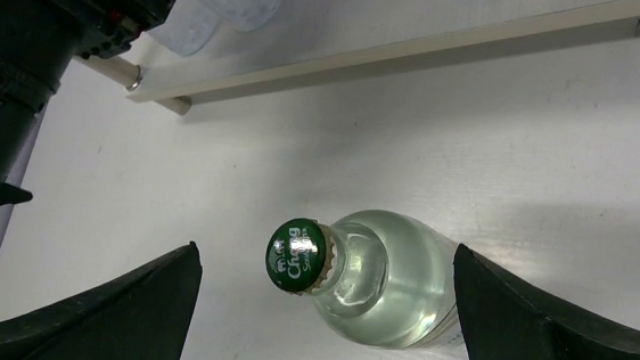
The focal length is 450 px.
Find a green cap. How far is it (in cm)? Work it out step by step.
Pixel: (297, 251)
Edges: (297, 219), (297, 292)
Apparent size = 292 - 219 = 73 px
Physical size: about 2.6 cm
Distance = focal length * physical size / apparent size = 450 * 2.6 / 73 = 16.0 cm
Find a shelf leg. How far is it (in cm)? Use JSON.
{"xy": [117, 68], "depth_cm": 44.7}
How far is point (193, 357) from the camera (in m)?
0.408
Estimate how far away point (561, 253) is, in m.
0.265
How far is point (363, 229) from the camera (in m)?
0.187
